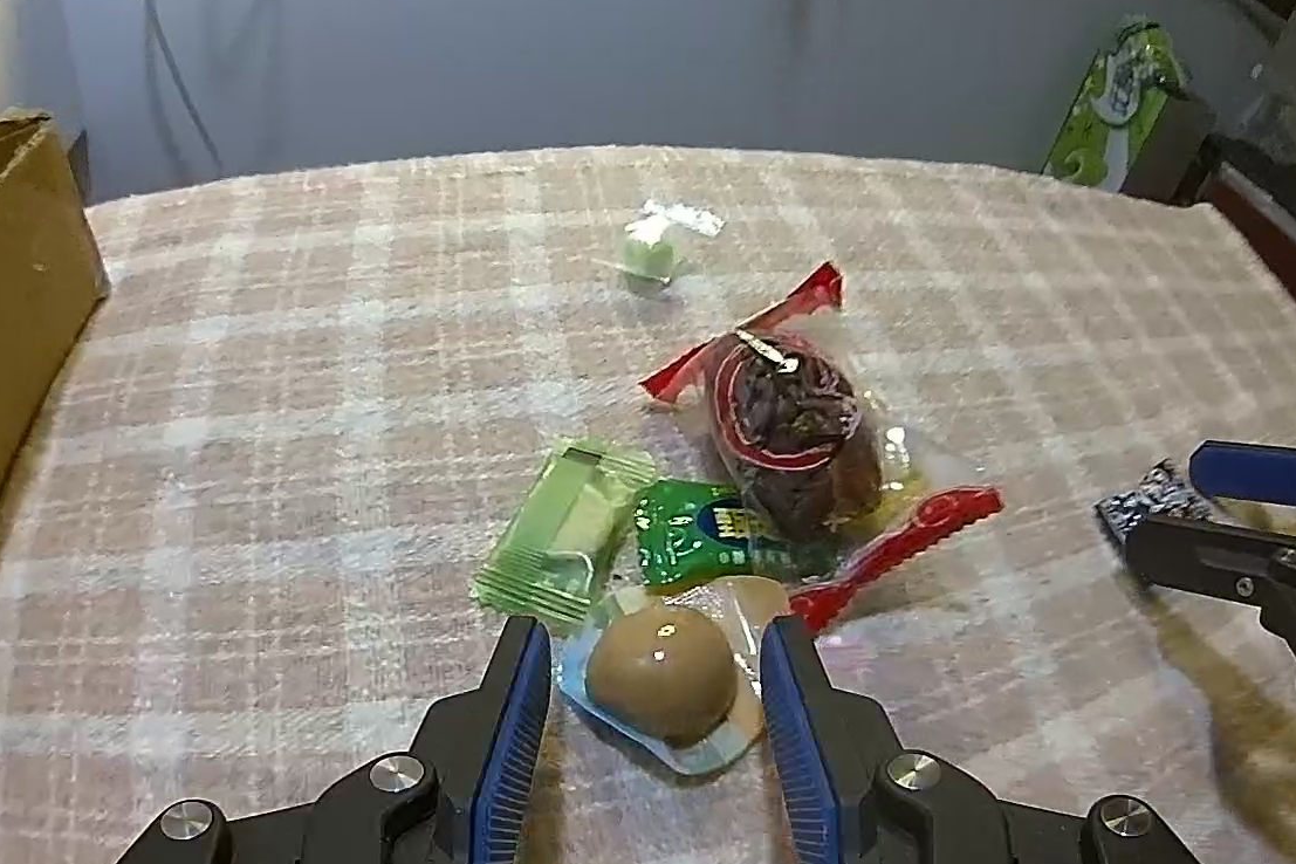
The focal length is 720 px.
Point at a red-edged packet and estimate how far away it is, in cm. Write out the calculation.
Pixel: (802, 437)
Opposite edges: (738, 326), (905, 558)
Apparent span = √((905 - 738)² + (558 - 326)²) = 286 px
Real span ≈ 6.1 cm
Depth = focal length · real span / apparent span = 720 · 6.1 / 286 = 15.4 cm
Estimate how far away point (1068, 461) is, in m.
0.196
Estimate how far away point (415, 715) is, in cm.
12.5
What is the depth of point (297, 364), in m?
0.173
